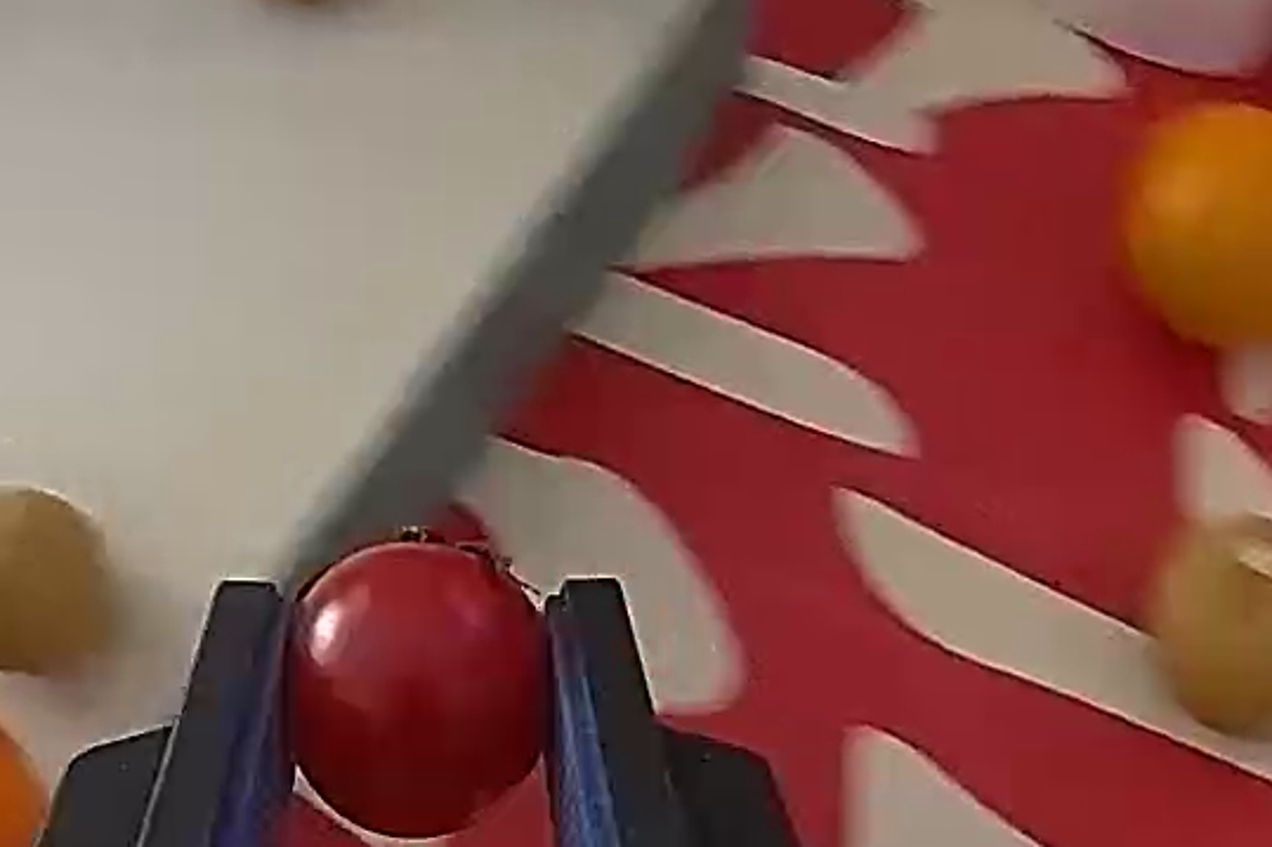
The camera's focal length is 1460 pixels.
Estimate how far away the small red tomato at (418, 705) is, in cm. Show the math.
Real span ≈ 2.4 cm
Opposite edges: (418, 539), (418, 836)
Span in the image = 836 - 539 = 297 px
Distance = focal length * real span / span in the image = 1460 * 2.4 / 297 = 11.8 cm
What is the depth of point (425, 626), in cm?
11.0
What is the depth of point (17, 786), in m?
0.165
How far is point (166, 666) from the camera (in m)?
0.192
